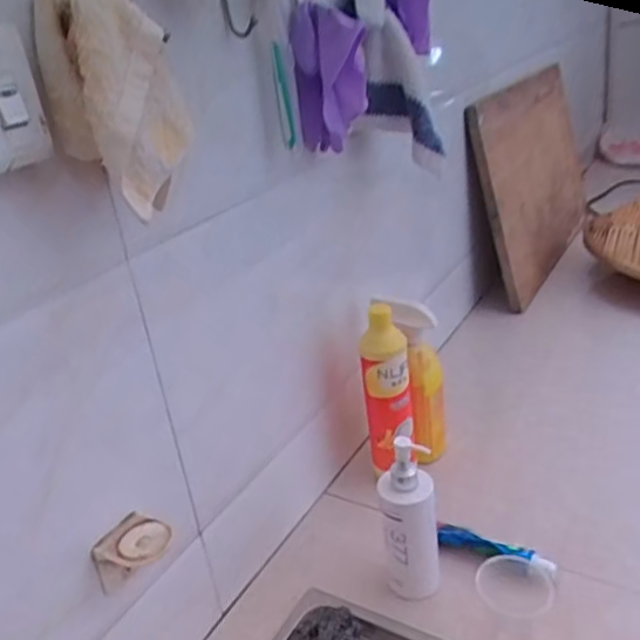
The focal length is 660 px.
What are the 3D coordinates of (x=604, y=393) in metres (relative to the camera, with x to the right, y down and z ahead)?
(0.447, 0.114, 1.053)

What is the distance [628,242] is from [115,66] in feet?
3.64

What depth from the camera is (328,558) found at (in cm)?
78.8

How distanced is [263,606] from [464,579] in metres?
0.22

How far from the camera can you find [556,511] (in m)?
0.81

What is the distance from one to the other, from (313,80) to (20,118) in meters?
0.33

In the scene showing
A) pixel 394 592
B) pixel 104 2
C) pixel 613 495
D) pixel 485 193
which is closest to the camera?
pixel 104 2

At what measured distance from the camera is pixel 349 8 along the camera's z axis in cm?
71.9

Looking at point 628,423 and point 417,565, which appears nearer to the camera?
point 417,565

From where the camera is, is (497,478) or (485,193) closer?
(497,478)

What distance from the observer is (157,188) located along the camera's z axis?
0.48 m

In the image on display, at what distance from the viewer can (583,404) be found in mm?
1023

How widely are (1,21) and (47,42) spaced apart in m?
0.04

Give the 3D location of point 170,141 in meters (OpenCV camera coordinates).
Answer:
(-0.110, -0.132, 0.480)

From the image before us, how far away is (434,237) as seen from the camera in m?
1.14

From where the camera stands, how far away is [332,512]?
845 mm

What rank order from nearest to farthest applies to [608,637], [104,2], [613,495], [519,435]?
1. [104,2]
2. [608,637]
3. [613,495]
4. [519,435]

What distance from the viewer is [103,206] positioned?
525 mm

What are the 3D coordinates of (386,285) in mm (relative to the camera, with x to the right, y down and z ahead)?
(125, -66, 1248)

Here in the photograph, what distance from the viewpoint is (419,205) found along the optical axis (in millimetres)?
1042

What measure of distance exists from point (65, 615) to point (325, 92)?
53.0cm

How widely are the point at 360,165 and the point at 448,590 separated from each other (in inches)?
21.84
